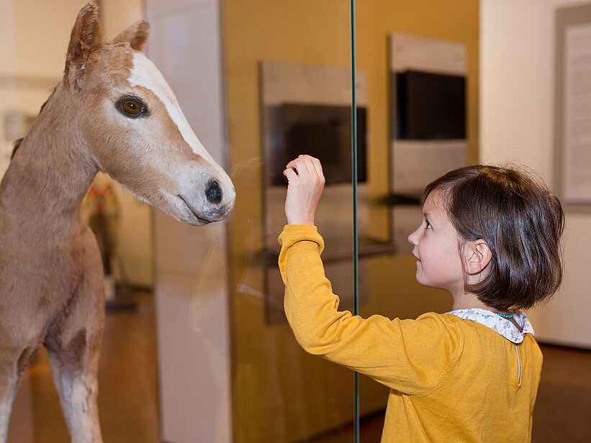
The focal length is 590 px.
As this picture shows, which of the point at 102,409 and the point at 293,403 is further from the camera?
the point at 293,403

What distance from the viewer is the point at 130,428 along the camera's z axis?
0.82 metres

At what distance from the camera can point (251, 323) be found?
0.93 meters

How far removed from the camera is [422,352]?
2.49 ft

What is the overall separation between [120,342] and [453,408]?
1.52 ft

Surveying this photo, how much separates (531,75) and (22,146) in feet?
6.64

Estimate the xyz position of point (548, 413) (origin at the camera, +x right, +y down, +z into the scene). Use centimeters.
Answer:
(91, 69, 210)

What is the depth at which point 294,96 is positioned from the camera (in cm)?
94

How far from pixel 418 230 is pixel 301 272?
240 millimetres

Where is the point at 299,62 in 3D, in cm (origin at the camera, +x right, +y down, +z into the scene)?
(1, -26, 94)

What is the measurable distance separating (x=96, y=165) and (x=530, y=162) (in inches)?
77.0

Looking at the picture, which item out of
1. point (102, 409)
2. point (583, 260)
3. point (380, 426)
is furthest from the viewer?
point (583, 260)

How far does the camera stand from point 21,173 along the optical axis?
27.5 inches

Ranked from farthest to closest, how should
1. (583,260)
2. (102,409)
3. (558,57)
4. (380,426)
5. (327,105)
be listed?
1. (558,57)
2. (583,260)
3. (380,426)
4. (327,105)
5. (102,409)

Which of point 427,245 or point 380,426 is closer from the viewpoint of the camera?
point 427,245

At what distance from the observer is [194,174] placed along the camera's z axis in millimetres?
670

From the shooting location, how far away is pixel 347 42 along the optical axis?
956 millimetres

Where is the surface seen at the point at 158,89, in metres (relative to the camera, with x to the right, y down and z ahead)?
(-0.16, -0.16, 0.69)

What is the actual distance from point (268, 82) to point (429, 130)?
0.80 metres

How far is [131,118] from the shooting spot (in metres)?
0.67

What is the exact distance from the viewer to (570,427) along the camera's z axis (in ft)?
6.47

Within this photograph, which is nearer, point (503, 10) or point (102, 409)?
point (102, 409)

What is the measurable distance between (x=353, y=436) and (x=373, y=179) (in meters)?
0.74
